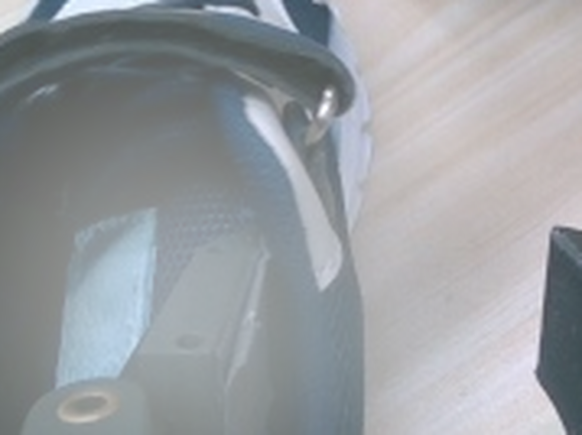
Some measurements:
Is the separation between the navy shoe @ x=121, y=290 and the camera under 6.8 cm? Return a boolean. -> False
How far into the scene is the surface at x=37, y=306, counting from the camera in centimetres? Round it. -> Its depth is about 15 cm.
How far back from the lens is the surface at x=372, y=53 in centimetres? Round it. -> I'd estimate 21 cm.
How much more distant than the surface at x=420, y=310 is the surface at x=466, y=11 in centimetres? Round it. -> Close to 4 cm.
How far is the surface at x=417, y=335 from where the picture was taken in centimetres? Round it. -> Somewhere near 18 cm.
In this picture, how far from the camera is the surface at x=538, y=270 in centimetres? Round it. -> Its depth is about 18 cm.
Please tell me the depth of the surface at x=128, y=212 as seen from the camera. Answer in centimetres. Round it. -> 15 cm from the camera.
